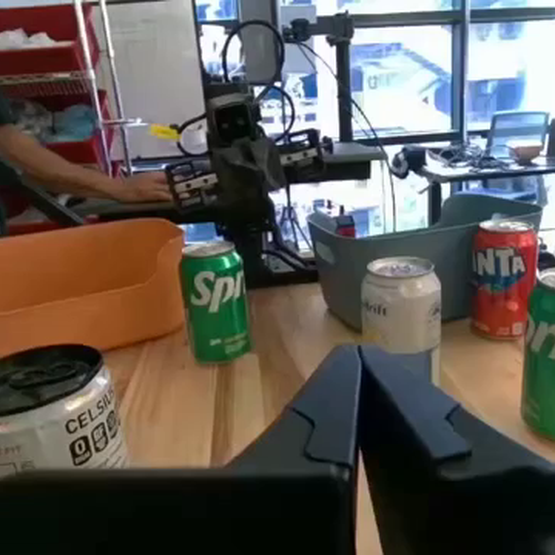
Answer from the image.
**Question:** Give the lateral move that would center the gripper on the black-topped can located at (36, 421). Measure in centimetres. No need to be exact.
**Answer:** 14 to the left

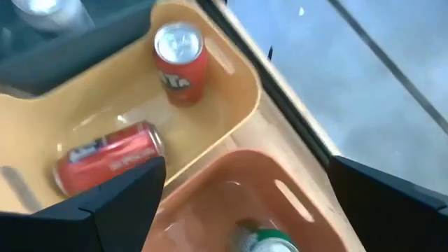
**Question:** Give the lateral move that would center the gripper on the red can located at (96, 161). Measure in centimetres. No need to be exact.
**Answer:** 17 to the left

